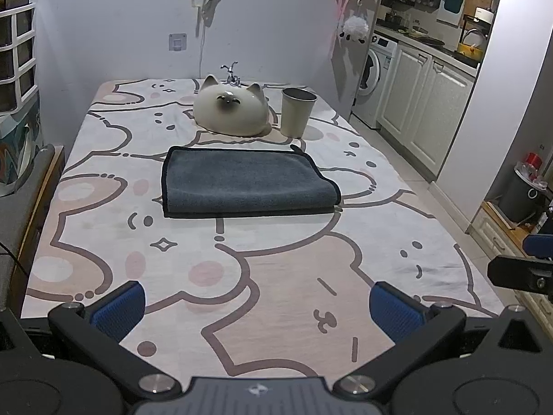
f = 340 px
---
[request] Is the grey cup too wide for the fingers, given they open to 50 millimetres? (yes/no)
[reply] yes
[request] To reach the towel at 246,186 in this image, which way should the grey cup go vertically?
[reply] down
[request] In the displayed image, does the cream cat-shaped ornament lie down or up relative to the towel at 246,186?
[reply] up
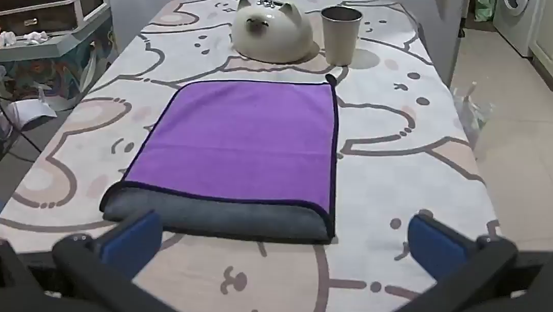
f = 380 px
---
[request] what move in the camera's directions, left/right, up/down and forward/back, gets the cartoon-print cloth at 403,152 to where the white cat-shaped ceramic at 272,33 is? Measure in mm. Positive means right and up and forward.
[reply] (-203, +220, +181)
